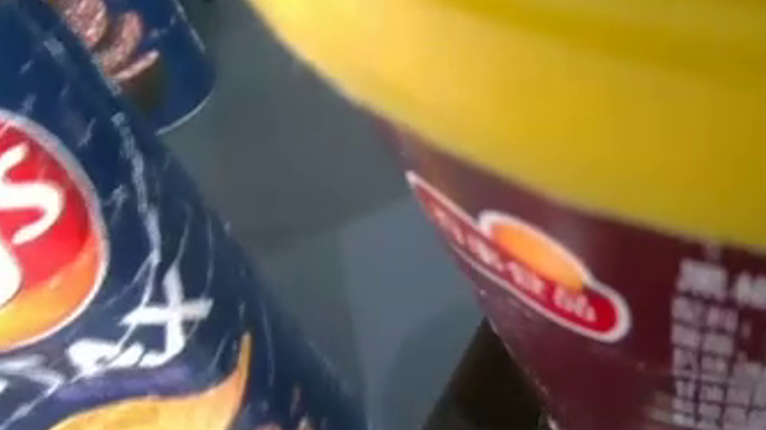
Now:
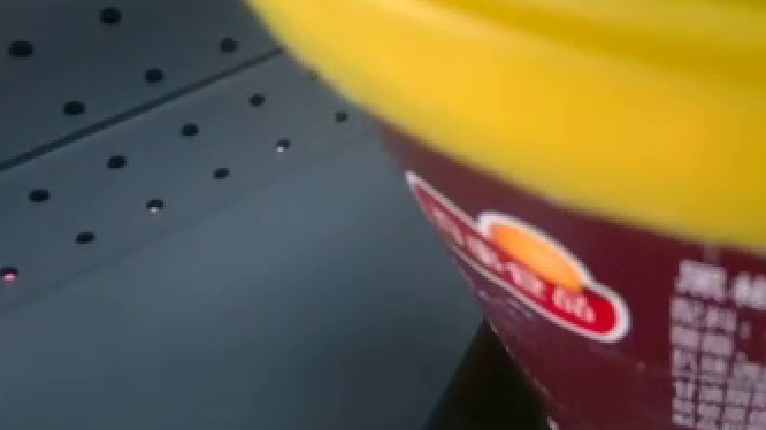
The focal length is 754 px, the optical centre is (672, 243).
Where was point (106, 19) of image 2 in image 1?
out of view
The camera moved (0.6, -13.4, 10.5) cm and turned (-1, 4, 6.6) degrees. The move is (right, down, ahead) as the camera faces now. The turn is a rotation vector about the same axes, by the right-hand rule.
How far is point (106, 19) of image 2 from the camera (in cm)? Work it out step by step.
In image 1: out of view, so can't triangulate
Estimated depth ≈ 23.1 cm
